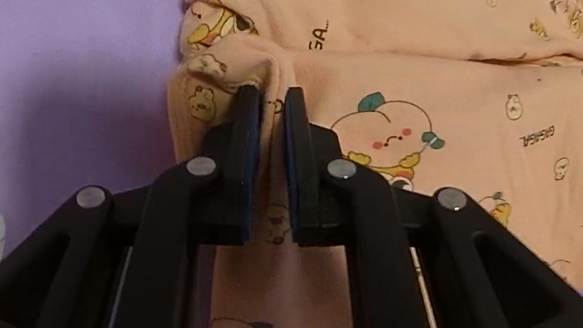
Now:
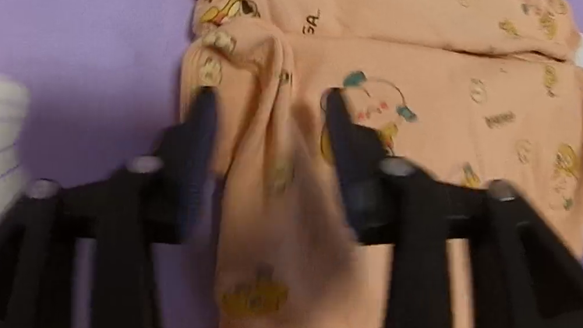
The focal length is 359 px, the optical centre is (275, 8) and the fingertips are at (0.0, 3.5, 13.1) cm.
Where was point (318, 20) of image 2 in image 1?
[327, 33]
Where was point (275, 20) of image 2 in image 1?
[276, 36]
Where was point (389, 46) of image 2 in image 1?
[410, 59]
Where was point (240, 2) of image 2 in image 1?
[234, 18]
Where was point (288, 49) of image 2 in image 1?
[288, 71]
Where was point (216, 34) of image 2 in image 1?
[203, 59]
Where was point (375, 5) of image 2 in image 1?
[394, 11]
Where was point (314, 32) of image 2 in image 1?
[323, 48]
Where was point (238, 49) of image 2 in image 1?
[230, 74]
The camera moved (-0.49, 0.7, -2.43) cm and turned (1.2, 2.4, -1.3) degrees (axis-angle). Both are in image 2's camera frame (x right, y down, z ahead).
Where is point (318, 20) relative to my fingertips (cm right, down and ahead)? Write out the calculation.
In image 1: (327, 33)
Lens distortion: small
Corrected for the turn = (327, 33) rotated by (-1.2, -2.4, 1.3) degrees = (311, 41)
Parallax in y = 41 - 20 = 21 px
Pixels from centre = 41 - 8 = 33 px
Depth = (focal length * move down - pixels from centre * move ahead) / parallax = (359 * 0.7 - 33 * (-2.43)) / 21 = (251.3 - (-80.19)) / 21 = 331.49 / 21 = 15.8 cm
Right of the camera = (x - centre x) * depth / focal length = (318 - 275) * 15.8 / 359 = 1.9 cm
Down from the camera = (y - centre y) * depth / focal length = (20 - 8) * 15.8 / 359 = 0.5 cm
From the fingertips = (right, down, depth) - fingertips = (1.9, 0.5, 15.8) - (0.0, 3.5, 13.1) = (1.9, -3.0, 2.7) cm
Between the fingers? no
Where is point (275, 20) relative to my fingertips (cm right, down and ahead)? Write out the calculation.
In image 1: (276, 36)
Lens distortion: small
Corrected for the turn = (276, 36) rotated by (-1.2, -2.4, 1.3) degrees = (260, 43)
Parallax in y = 43 - 20 = 23 px
Pixels from centre = 43 - 8 = 35 px
Depth = (focal length * move down - pixels from centre * move ahead) / parallax = (359 * 0.7 - 35 * (-2.43)) / 23 = (251.3 - (-85.05)) / 23 = 336.35 / 23 = 14.6 cm
Right of the camera = (x - centre x) * depth / focal length = (275 - 275) * 14.6 / 359 = 0.0 cm
Down from the camera = (y - centre y) * depth / focal length = (20 - 8) * 14.6 / 359 = 0.5 cm
From the fingertips = (right, down, depth) - fingertips = (0.0, 0.5, 14.6) - (0.0, 3.5, 13.1) = (0.0, -3.0, 1.5) cm
Between the fingers? no
